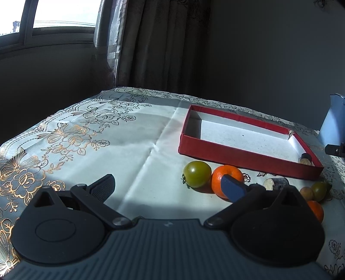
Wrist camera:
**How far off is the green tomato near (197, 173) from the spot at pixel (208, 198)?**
3.5 cm

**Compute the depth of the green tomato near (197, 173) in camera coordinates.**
18.7 cm

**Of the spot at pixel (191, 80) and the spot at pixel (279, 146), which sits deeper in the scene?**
The spot at pixel (191, 80)

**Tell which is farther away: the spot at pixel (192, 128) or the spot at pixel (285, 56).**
The spot at pixel (285, 56)

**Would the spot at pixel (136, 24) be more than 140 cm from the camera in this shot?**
No

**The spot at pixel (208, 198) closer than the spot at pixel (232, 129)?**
Yes

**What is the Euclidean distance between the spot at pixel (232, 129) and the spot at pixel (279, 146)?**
13.8 cm

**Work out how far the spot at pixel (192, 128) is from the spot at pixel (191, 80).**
101.1 cm

